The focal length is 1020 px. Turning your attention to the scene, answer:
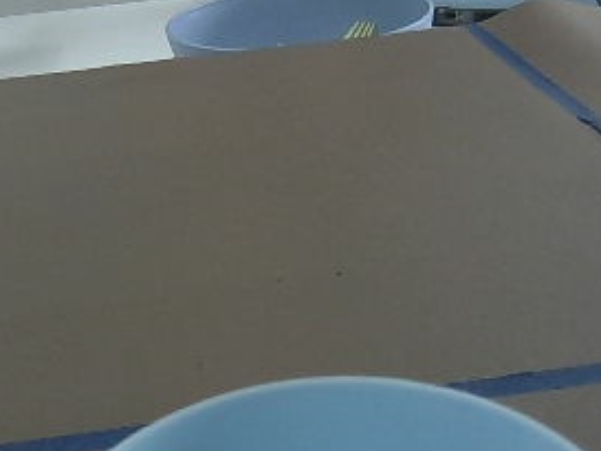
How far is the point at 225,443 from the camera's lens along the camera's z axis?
154 mm

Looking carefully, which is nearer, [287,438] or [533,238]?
[287,438]

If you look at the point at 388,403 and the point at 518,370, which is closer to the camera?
the point at 388,403

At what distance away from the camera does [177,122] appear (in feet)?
1.78

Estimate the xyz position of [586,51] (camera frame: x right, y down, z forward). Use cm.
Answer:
(16.3, -9.9, 59.4)

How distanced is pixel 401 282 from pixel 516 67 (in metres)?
0.26

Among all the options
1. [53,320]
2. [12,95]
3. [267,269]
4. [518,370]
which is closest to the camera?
[518,370]

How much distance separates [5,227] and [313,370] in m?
0.18

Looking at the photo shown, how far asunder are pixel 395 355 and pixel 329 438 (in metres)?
0.17

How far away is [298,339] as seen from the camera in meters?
0.33

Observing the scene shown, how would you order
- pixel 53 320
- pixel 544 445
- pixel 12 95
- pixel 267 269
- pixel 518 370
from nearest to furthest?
pixel 544 445 < pixel 518 370 < pixel 53 320 < pixel 267 269 < pixel 12 95

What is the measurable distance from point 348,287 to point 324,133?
0.16m

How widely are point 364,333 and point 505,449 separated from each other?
188mm

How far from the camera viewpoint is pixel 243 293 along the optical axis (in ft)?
1.20

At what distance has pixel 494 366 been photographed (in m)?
0.31

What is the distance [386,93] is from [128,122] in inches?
5.51

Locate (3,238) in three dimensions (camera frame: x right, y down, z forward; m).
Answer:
(-0.124, 0.006, 0.424)

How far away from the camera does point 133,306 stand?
362 millimetres

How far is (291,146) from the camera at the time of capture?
49.7cm

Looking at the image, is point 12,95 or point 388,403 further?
point 12,95

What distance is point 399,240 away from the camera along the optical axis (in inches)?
15.53

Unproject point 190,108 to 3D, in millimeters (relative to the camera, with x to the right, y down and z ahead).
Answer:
(-61, -64, 562)

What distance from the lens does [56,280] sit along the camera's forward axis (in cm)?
38.6
